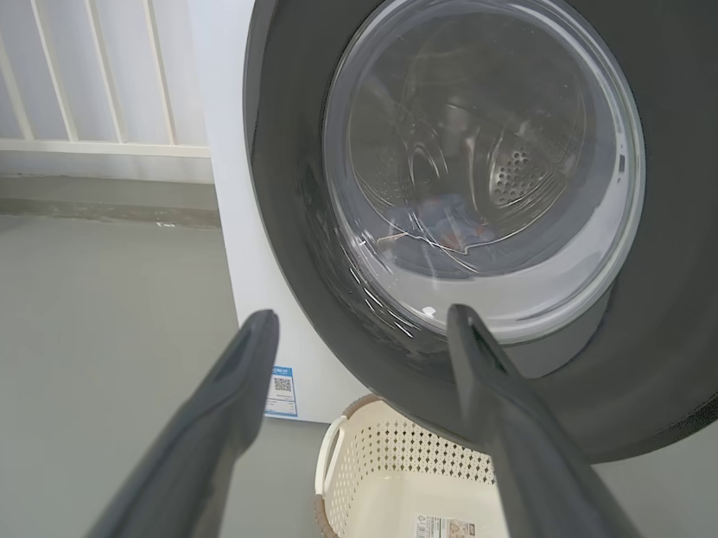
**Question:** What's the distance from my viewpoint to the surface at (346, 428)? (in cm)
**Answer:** roughly 53.3 centimeters

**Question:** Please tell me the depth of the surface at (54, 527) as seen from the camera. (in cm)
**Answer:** roughly 55.1 centimeters

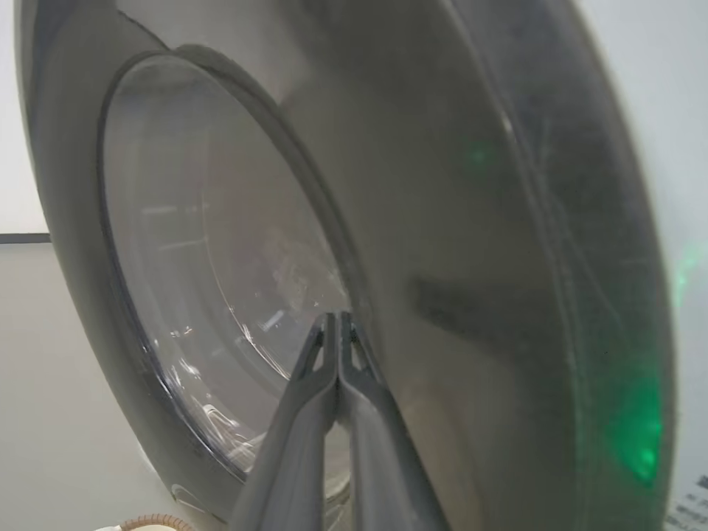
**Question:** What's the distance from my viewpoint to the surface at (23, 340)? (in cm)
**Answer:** roughly 83.6 centimeters

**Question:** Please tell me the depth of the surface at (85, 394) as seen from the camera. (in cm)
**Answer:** roughly 70.4 centimeters

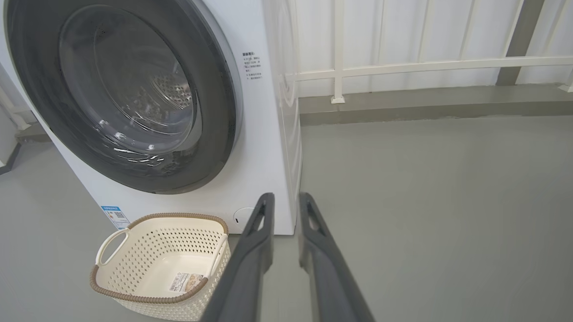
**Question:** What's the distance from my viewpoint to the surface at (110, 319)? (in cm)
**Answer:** roughly 52.0 centimeters

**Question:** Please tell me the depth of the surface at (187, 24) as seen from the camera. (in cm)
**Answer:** roughly 32.7 centimeters

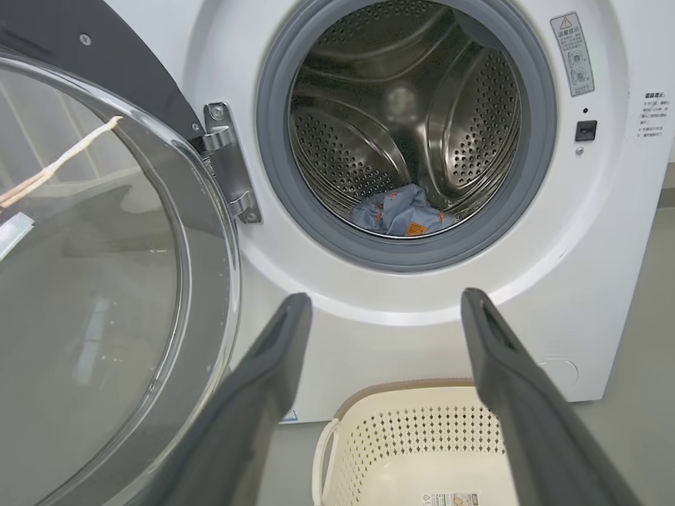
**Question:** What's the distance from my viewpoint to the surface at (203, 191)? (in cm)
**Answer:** roughly 27.6 centimeters

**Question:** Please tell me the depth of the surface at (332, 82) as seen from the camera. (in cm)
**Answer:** roughly 66.0 centimeters

